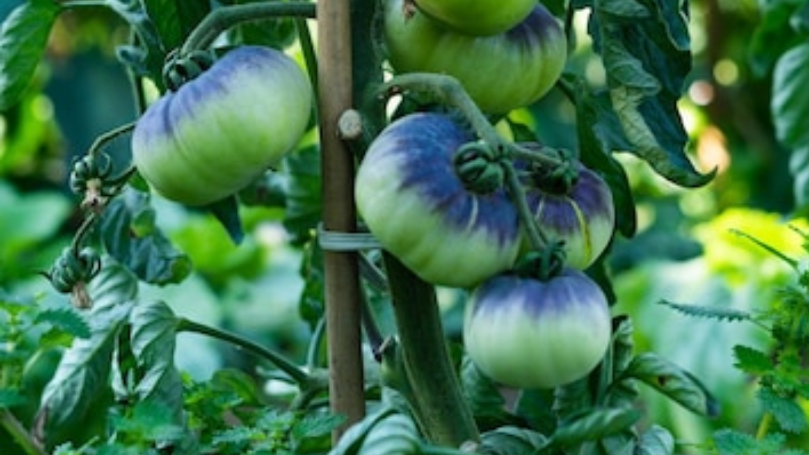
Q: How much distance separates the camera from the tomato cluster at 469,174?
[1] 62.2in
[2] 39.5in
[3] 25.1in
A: 2
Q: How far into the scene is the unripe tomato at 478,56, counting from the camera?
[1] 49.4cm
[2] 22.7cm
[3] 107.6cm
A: 3
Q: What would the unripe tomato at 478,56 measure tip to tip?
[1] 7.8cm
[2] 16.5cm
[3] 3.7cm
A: 1
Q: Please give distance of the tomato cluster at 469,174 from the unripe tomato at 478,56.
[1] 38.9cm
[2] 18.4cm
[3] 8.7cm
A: 3
